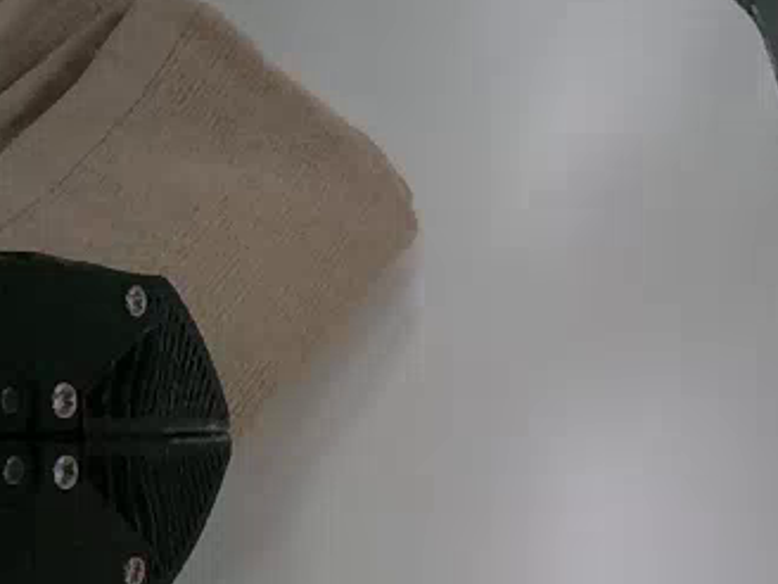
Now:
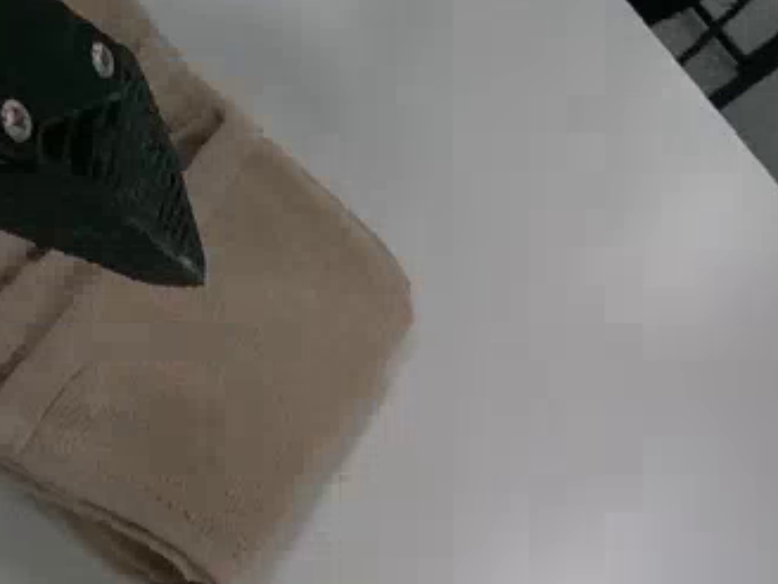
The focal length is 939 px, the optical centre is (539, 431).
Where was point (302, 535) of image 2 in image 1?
[401, 354]
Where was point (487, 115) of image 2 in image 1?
out of view
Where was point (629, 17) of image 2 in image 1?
out of view
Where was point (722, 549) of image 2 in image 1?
[770, 284]
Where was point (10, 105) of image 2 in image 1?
moved
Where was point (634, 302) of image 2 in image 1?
[594, 85]
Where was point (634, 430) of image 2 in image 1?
[647, 198]
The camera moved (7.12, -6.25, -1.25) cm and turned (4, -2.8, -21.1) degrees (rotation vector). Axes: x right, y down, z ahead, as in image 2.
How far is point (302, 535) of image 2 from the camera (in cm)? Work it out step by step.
In image 1: (401, 354)
Lens distortion: small
With the camera's turn undone = (401, 354) rotated by (-4, 2.8, 21.1) degrees = (472, 383)
Parallax in x = 472 - 302 = 170 px
Pixels from centre = 472 - 539 = -67 px
Depth = (focal length * move right - pixels from centre * move ahead) / parallax = (939 * 7.12 - (-67) * (-1.25)) / 170 = (6685.68 - 83.75) / 170 = 6601.93 / 170 = 38.8 cm
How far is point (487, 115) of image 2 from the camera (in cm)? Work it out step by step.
In image 1: out of view, so can't triangulate
Depth by eye: about 58.2 cm
